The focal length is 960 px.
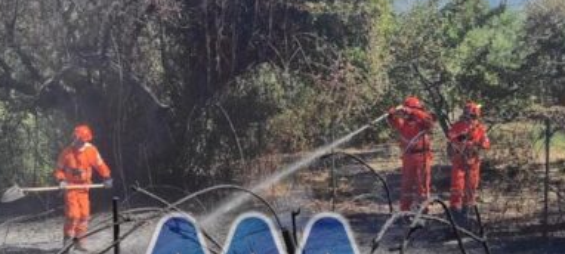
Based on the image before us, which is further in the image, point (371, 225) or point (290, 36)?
point (290, 36)

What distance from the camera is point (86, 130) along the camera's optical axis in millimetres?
11482

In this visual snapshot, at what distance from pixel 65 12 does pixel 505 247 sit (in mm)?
7755

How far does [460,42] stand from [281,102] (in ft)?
14.1

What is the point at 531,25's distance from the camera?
14.4m

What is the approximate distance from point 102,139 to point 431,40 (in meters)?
5.81

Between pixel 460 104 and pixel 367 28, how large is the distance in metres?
1.97

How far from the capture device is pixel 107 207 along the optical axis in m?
14.7

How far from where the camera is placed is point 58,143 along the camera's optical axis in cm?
1604

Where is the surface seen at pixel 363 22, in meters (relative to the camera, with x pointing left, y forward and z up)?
(-1.25, 14.99, 1.62)

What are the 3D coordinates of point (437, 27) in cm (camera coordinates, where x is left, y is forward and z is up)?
(-276, 1724, 179)

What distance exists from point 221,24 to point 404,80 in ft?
10.2

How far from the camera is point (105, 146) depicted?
1546cm

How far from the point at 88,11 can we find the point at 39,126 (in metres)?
2.33

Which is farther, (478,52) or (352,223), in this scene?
(478,52)

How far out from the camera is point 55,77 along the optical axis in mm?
15135

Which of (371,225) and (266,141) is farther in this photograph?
(266,141)

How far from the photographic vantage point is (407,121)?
11.7m

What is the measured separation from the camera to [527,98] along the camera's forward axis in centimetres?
1450

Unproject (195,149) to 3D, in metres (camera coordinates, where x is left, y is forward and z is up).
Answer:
(1.34, 14.86, -0.35)

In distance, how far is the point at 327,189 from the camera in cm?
1369
